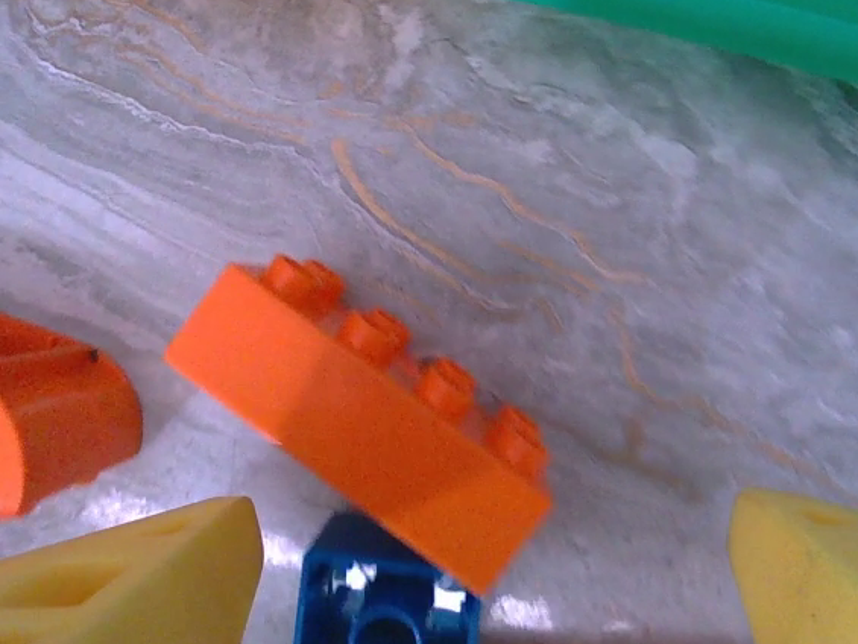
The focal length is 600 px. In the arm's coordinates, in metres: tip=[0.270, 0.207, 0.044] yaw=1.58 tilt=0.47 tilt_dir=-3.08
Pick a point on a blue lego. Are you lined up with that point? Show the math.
Blue lego: pixel (375, 603)
Spot straight below the gripper: (494, 519)
Gap right in the picture ~ -0.022 m
Gap up in the picture ~ -0.019 m
Picture right, in the arm's axes = (cos(yaw), sin(yaw)) = (cos(1.58), sin(1.58)) = (-0.009, 1.000)
Picture up, in the arm's axes = (-sin(yaw), cos(yaw)) = (-1.000, -0.009)
Move = gap right * picture right + gap up * picture up = -0.022 * (-0.009, 1.000) + (-0.019) * (-1.000, -0.009) = (0.019, -0.022) m
New position = tip + move = (0.270, 0.207) + (0.019, -0.022) = (0.289, 0.185) m
Distance to move = sqrt(0.019**2 + (-0.022)**2) = 0.029 m
Lined up (within 0.02 m)? 0.029 >= 0.02, so no
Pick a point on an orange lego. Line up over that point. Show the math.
Orange lego: pixel (322, 375)
Spot straight below the gripper: (494, 519)
Gap right in the picture ~ -0.027 m
Gap up in the picture ~ 0.023 m
Picture right, in the arm's axes = (cos(yaw), sin(yaw)) = (cos(1.58), sin(1.58)) = (-0.009, 1.000)
Picture up, in the arm's axes = (-sin(yaw), cos(yaw)) = (-1.000, -0.009)
Move = gap right * picture right + gap up * picture up = -0.027 * (-0.009, 1.000) + 0.023 * (-1.000, -0.009) = (-0.023, -0.027) m
New position = tip + move = (0.270, 0.207) + (-0.023, -0.027) = (0.247, 0.180) m
Distance to move = sqrt((-0.023)**2 + (-0.027)**2) = 0.035 m
Already lined up (within 0.02 m)? 0.035 >= 0.02, so no
